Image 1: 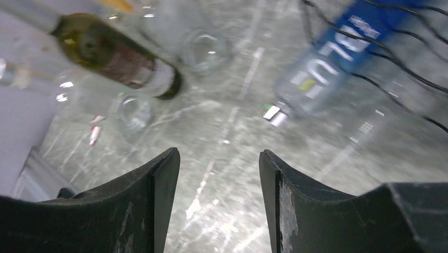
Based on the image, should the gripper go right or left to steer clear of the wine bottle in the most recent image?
Right.

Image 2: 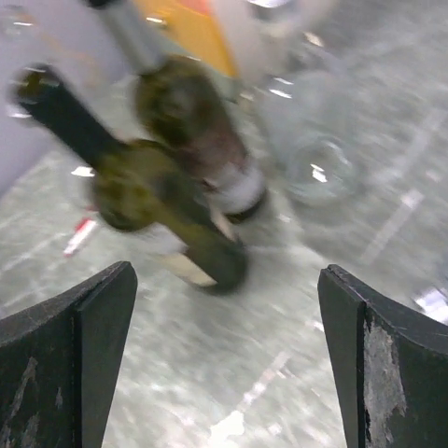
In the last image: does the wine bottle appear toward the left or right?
Left.

